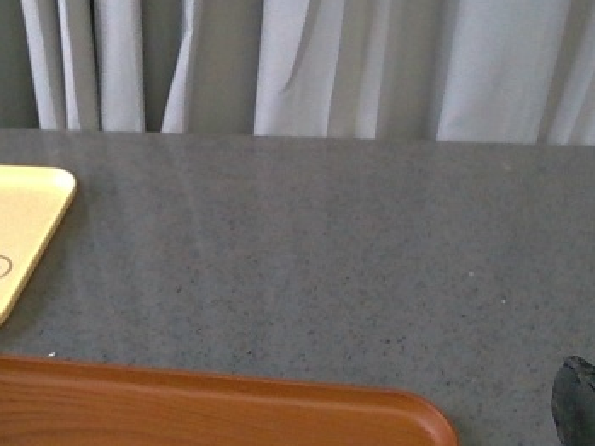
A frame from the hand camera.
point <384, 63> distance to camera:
649 mm
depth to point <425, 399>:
401 mm
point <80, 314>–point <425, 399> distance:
236 mm
